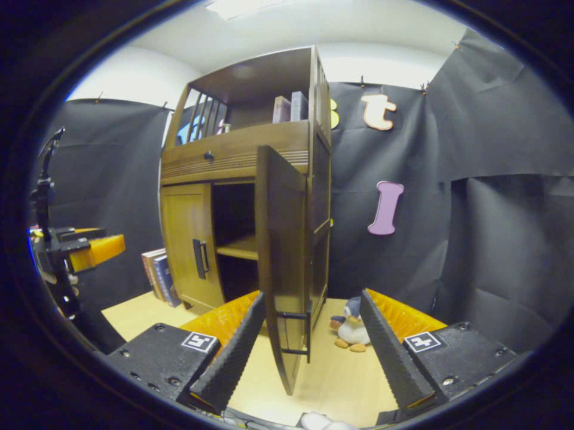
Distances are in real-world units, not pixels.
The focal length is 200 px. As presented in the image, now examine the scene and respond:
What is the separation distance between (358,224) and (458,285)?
0.174m

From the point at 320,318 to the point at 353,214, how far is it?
161mm

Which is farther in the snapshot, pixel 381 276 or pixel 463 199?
pixel 381 276

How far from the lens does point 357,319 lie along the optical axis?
0.392 feet

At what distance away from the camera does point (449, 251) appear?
0.188 m

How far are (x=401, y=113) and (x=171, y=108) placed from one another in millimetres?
602

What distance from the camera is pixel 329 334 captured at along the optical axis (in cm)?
15.0

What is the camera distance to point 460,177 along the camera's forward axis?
163 millimetres

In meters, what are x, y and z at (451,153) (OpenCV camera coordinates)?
(0.222, -0.101, 0.178)

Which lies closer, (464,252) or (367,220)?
(464,252)

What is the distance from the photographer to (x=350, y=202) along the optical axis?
253 mm

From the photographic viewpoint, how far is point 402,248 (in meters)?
0.232

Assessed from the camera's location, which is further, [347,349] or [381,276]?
[381,276]

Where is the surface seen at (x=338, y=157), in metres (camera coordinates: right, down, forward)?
(0.073, -0.096, 0.259)

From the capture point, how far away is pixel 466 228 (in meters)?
0.155

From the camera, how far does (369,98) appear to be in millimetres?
245

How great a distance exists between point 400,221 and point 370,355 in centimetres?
20.0

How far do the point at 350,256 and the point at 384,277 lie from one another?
6.7 centimetres

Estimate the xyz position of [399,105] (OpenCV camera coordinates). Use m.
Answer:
(0.177, -0.212, 0.227)

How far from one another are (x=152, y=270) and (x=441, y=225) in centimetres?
40.6

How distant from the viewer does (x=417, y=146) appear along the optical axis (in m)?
0.216
